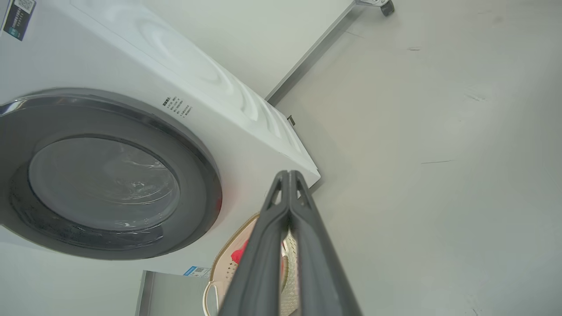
Of point column 486, row 86 and point column 134, row 281, which has the smaller depth?
point column 486, row 86
Find the depth of point column 420, row 155. In mm, please. A rough figure will do. Just the number.
505
Point column 509, row 20: less than 900 millimeters from camera?
yes
I'd like to know the distance between point column 506, row 130 and point column 420, row 155. In mm, please. A rough figure will do. Just the number.
156
How far off is point column 506, row 130 from whoever took this picture (mm)? A rough figure will do. Just the number.
400
the depth at point column 410, row 270 (mm)? A rough figure will do. Just the number.
401
Camera distance of point column 224, row 28 (mm)? A rough figure will do. Just the number.
837
